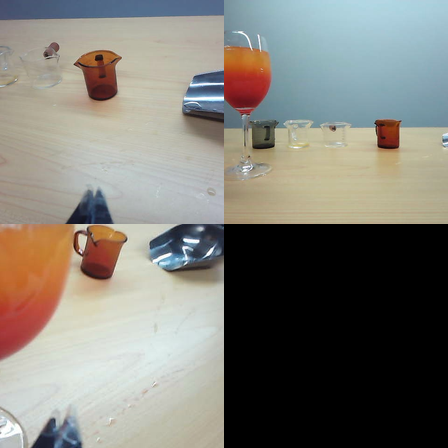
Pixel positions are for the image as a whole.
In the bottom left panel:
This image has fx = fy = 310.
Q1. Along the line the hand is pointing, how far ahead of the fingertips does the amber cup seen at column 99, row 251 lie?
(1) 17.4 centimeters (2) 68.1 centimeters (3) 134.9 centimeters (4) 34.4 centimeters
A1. (4) 34.4 centimeters

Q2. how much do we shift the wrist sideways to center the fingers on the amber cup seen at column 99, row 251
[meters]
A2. 0.019 meters to the right

